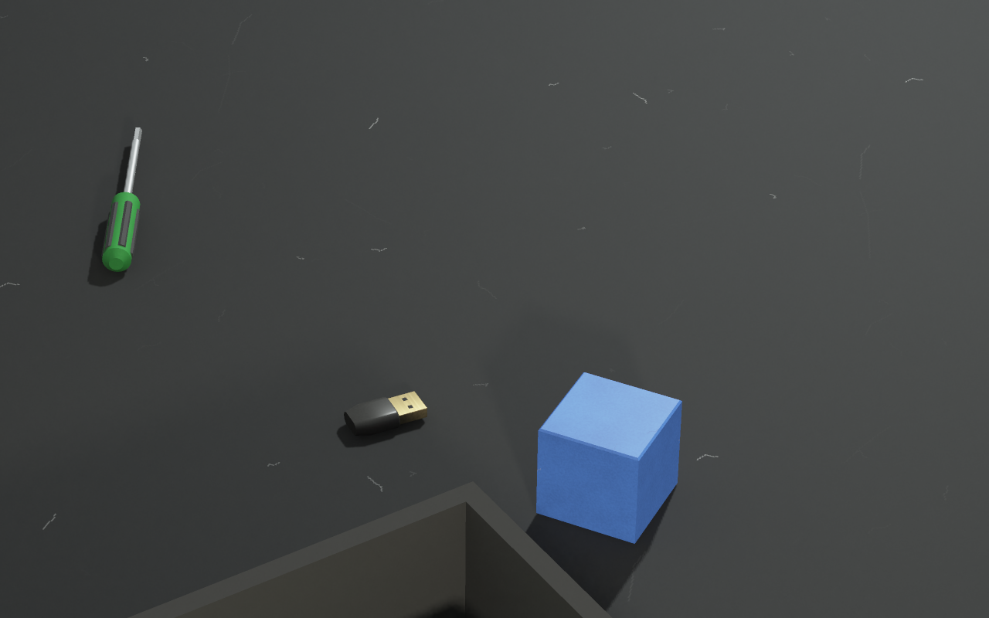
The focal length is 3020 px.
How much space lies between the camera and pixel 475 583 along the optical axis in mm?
1009

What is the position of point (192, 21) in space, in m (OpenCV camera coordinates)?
(-0.140, -0.133, 1.401)

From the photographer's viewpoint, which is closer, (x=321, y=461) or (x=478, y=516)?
(x=478, y=516)

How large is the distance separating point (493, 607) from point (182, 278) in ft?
0.929

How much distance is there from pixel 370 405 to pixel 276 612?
18.9 cm

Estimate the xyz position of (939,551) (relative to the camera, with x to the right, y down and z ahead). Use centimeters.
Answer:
(16.1, 8.8, 109.4)

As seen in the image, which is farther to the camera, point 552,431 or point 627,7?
point 627,7

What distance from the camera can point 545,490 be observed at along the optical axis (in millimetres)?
1100

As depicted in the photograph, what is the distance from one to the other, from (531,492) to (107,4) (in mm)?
411

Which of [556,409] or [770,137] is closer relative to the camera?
[556,409]

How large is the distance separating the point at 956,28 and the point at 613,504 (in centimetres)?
41.0

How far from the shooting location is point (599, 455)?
108.0 cm

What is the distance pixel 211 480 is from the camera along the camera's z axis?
1123 mm

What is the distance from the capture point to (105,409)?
1.158m

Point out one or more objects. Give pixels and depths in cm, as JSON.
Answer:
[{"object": "cube", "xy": [608, 457], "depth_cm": 107.8}, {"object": "screwdriver", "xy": [123, 218], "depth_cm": 124.4}]

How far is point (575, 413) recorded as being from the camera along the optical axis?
3.588 feet

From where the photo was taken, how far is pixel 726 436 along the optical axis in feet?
3.767

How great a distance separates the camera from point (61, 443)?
3.743ft
